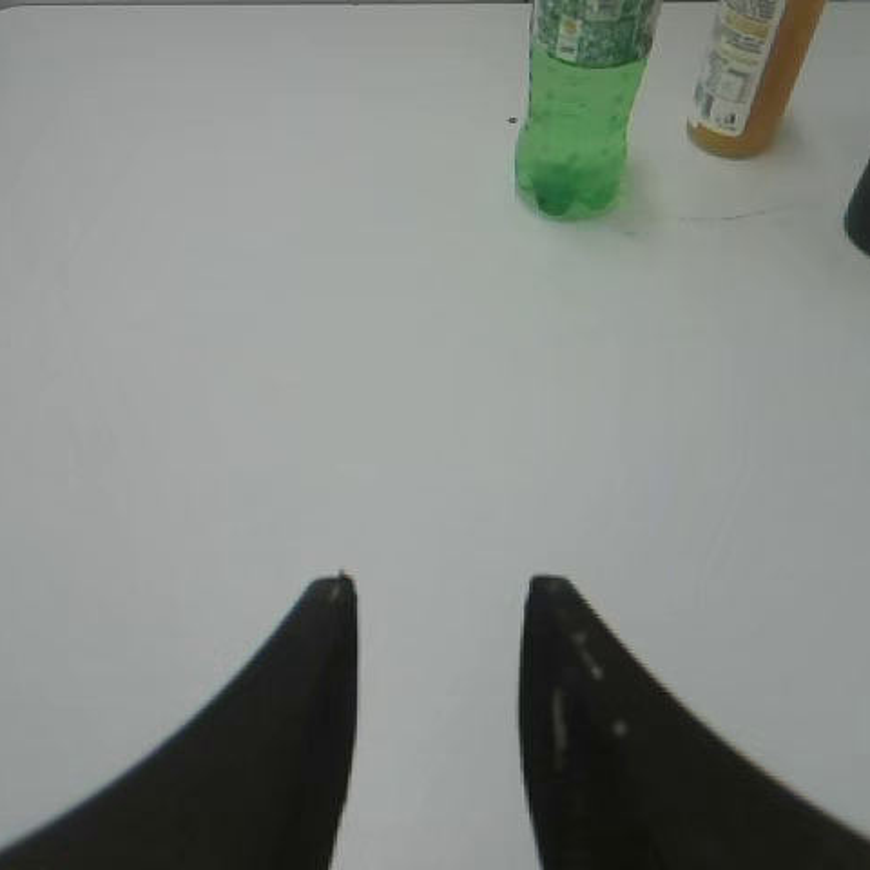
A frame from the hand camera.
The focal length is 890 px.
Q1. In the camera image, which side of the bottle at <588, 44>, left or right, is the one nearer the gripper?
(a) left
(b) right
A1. (a)

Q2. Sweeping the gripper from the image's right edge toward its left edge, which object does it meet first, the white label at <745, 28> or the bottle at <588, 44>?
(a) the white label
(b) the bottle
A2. (a)

